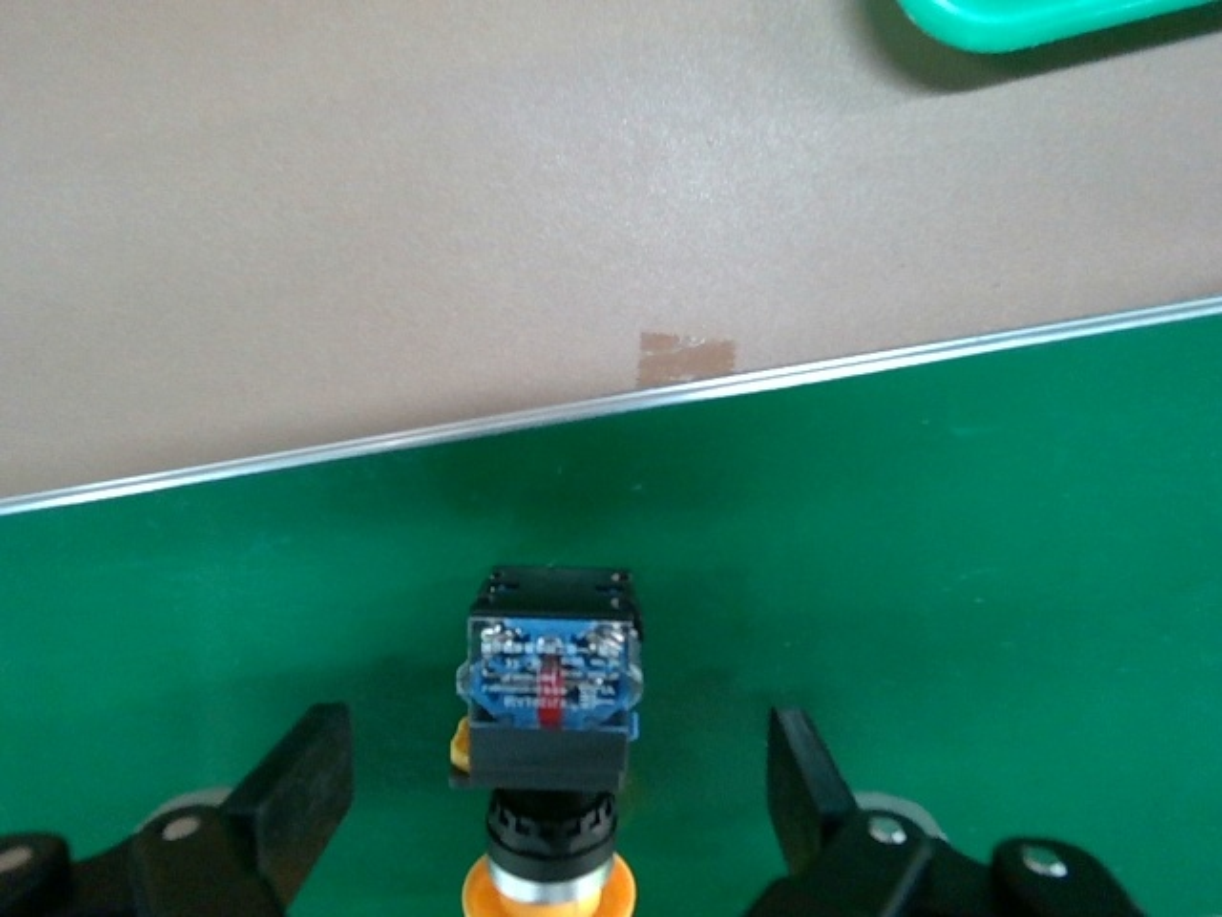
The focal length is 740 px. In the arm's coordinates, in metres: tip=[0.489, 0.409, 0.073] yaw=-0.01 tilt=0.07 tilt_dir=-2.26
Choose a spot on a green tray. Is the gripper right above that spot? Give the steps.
Green tray: at (1007, 29)
Spot straight below the gripper: (567, 730)
Gap right in the image ≈ 0.109 m
Gap up in the image ≈ 0.160 m
Image right, in the arm's axes = (cos(yaw), sin(yaw)) = (cos(-0.01), sin(-0.01)) = (1.000, -0.010)
Image up, in the arm's axes = (-sin(yaw), cos(yaw)) = (0.010, 1.000)
Move = gap right × image right + gap up × image up = 0.109 × (1.000, -0.010) + 0.160 × (0.010, 1.000) = (0.111, 0.159) m
Target = tip + move = (0.489, 0.409) + (0.111, 0.159) = (0.600, 0.568) m
Length of the move = √(0.111² + 0.159²) = 0.194 m
Lined up (within 0.02 m)? 0.194 ≥ 0.02, so no
